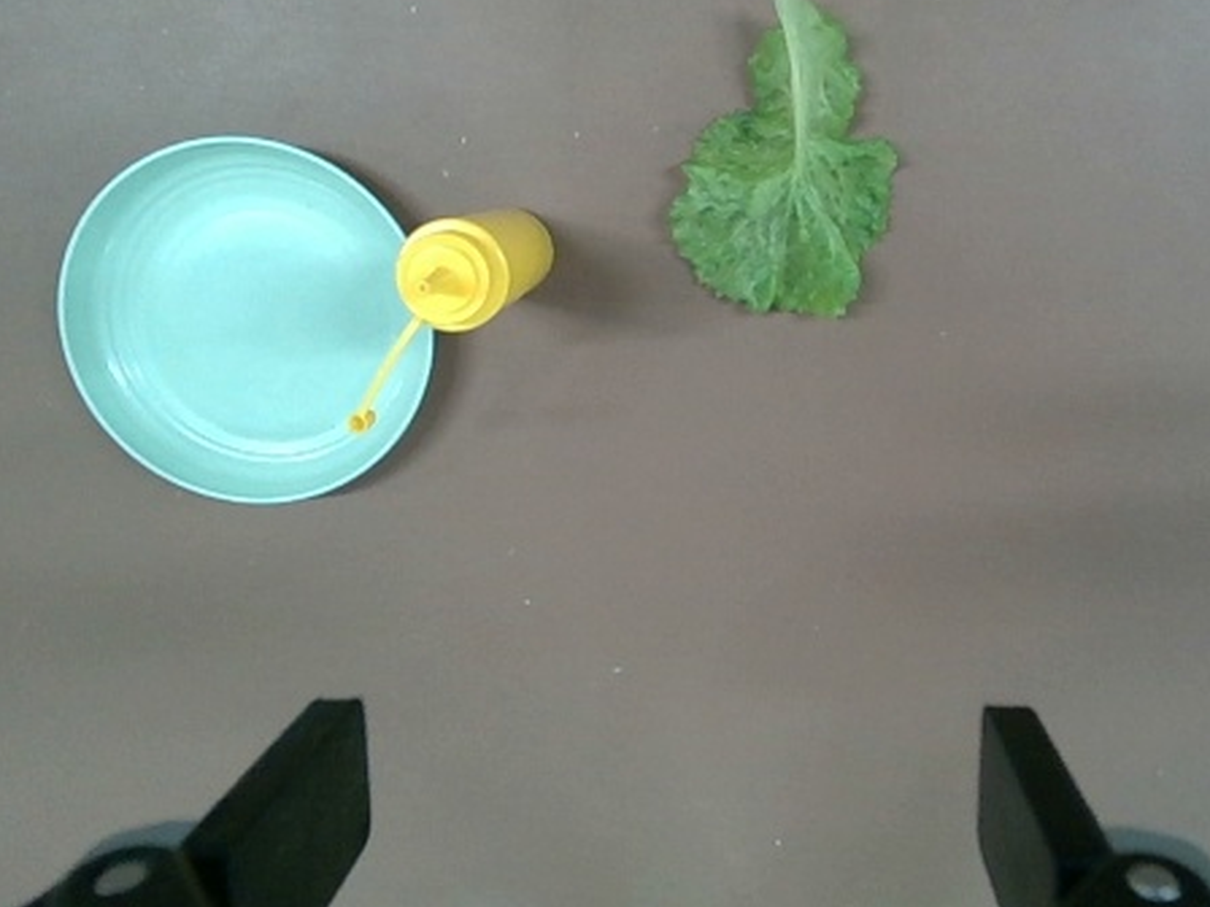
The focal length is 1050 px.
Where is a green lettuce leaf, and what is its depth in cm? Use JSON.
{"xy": [779, 211], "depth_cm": 56.2}
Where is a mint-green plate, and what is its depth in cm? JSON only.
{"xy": [233, 311], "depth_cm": 57.4}
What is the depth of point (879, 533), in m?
0.61
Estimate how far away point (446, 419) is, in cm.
59.4
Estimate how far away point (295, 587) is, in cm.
61.0
